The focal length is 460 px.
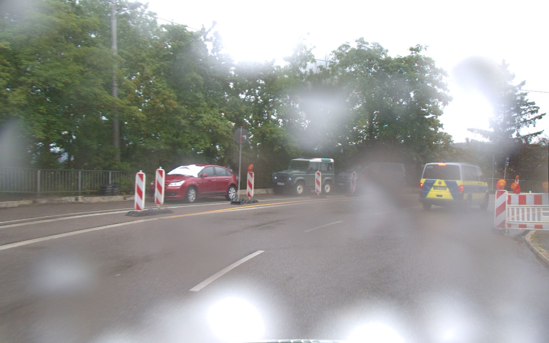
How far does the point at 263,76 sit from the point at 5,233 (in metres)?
21.4

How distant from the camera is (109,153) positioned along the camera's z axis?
20.7 metres

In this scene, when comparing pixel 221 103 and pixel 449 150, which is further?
pixel 449 150

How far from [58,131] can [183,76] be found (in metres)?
8.53

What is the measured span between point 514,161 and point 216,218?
35.3m

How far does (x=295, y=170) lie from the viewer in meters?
25.7

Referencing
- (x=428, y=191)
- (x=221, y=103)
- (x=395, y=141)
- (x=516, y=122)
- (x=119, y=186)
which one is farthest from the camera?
(x=516, y=122)

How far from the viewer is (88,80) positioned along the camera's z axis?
17.7 metres

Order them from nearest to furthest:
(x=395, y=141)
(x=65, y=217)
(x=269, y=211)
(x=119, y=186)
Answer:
(x=65, y=217) → (x=269, y=211) → (x=119, y=186) → (x=395, y=141)

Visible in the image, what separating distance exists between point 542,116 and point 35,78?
148 ft

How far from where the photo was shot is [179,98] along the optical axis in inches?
961

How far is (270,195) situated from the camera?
82.8 ft

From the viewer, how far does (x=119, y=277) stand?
6.32m

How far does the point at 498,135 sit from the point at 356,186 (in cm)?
2555

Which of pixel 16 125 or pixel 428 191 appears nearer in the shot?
pixel 16 125

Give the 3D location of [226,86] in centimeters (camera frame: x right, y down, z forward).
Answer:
(-320, -482, 2841)

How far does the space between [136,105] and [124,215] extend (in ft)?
30.0

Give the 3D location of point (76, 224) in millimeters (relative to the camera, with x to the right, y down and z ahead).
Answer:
(-4838, 1277, 11032)

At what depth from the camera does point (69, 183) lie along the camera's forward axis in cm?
2030

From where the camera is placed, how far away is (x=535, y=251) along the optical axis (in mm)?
9656

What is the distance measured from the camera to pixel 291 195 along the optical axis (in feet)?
81.9

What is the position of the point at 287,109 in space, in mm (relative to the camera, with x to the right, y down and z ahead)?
(522, -3459, 28030)

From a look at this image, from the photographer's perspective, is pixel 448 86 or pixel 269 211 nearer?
pixel 269 211
